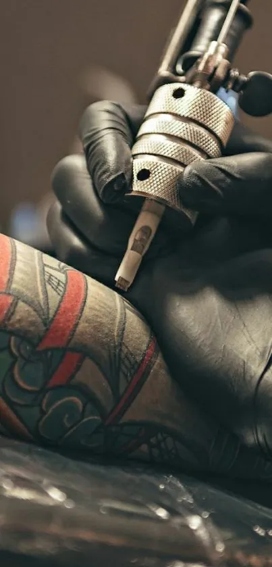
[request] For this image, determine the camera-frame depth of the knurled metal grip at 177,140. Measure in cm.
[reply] 34.7 cm
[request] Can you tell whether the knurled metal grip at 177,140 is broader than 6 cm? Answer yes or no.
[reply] no
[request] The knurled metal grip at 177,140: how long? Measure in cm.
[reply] 4.7 cm
